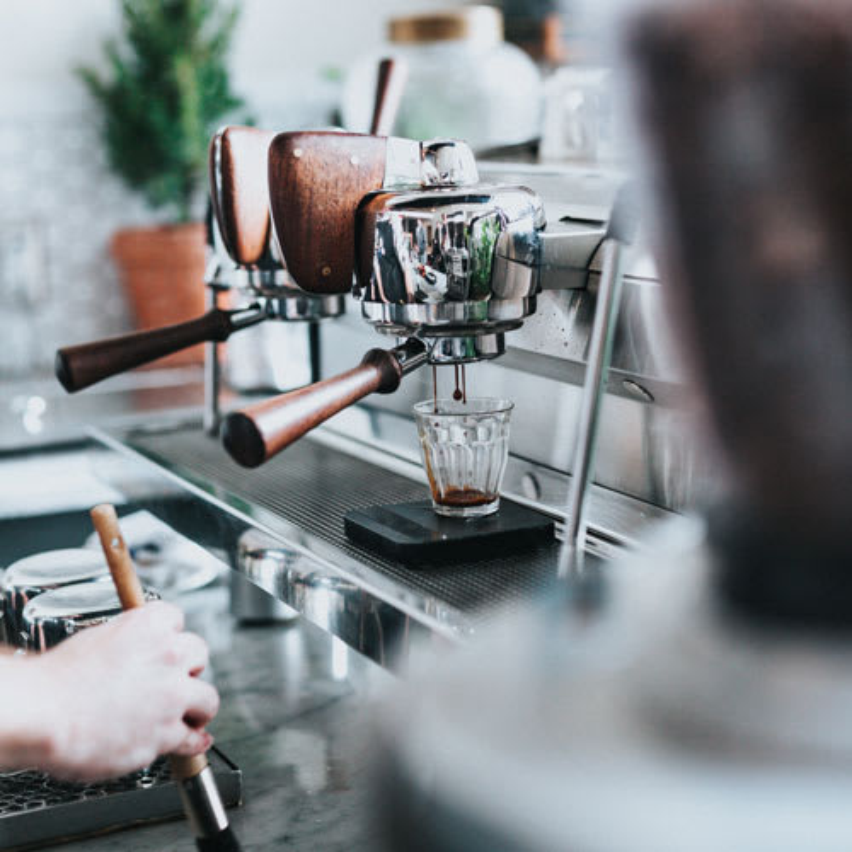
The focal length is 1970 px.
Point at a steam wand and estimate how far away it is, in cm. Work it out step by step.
Pixel: (598, 375)
Edges: (564, 576), (626, 184)
Size in pixels = sqrt((626 - 564)^2 + (576 - 184)^2) = 397 px
Real size ≈ 22.4 cm
Depth = focal length * real size / size in pixels = 1970 * 22.4 / 397 = 111.2 cm
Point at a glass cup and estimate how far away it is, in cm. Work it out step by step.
Pixel: (464, 454)
Edges: (462, 402), (466, 517)
Size in pixels = sqrt((466 - 462)^2 + (517 - 402)^2) = 115 px
Real size ≈ 7.4 cm
Depth = focal length * real size / size in pixels = 1970 * 7.4 / 115 = 126.8 cm
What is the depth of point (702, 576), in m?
0.752
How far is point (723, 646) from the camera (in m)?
0.730
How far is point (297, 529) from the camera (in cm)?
132.6
